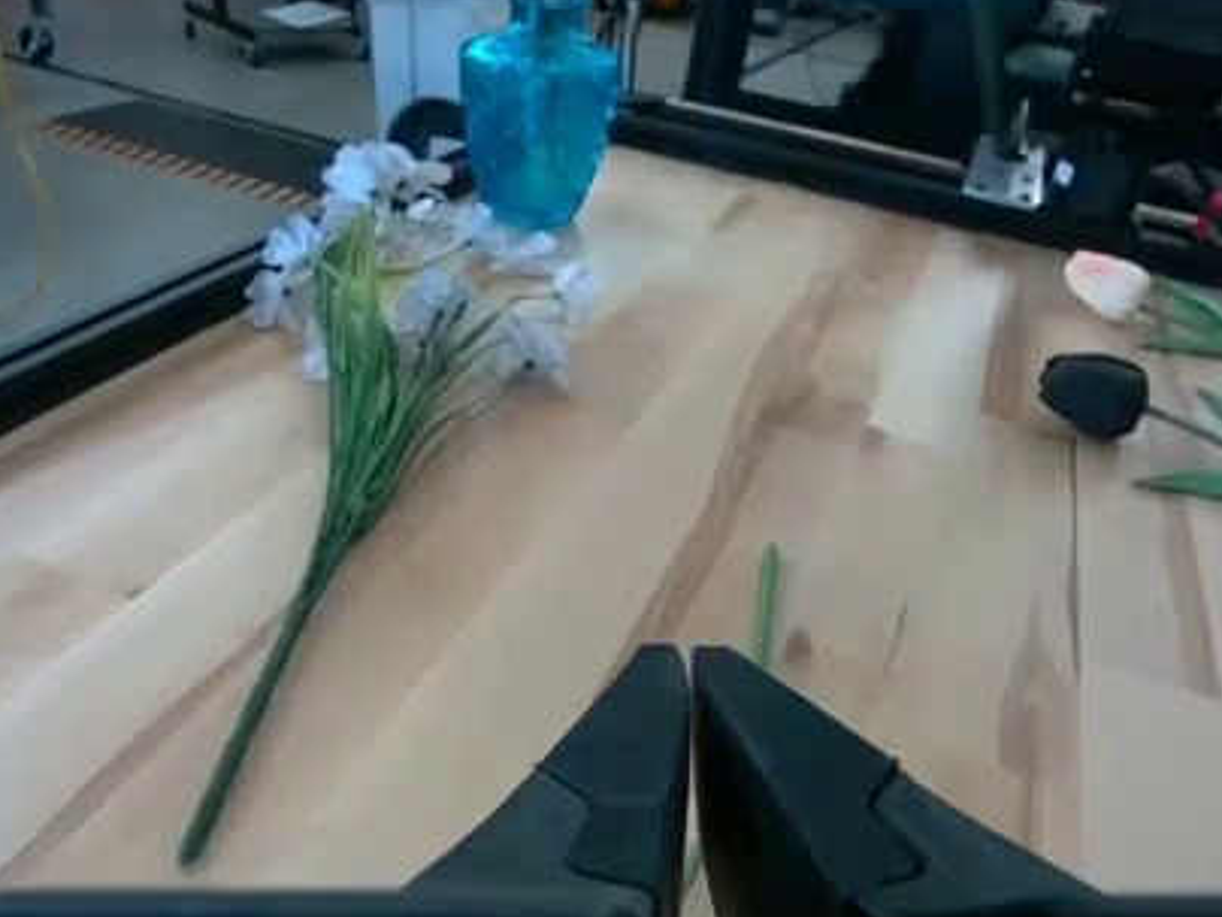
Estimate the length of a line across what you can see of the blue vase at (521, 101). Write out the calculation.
Real size ≈ 8.3 cm
Edges: (464, 101), (615, 101)
Apparent size = 615 − 464 = 151 px
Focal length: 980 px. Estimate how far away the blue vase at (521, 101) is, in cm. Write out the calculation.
Distance from the camera = focal length × real size ÷ apparent size = 980 × 8.3 ÷ 151 = 53.9 cm
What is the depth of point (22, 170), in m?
2.859
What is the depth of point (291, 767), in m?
0.239
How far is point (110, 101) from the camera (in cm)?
347.9
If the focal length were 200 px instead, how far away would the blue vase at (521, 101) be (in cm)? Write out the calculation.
Distance from the camera = focal length × real size ÷ apparent size = 200 × 8.3 ÷ 151 = 11.0 cm
